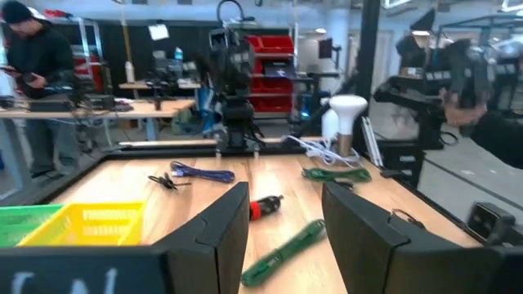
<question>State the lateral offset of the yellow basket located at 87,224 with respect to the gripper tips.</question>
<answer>left: 0.27m</answer>
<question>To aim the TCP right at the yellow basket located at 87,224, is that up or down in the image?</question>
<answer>down</answer>
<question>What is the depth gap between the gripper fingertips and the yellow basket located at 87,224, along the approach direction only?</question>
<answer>0.23m</answer>
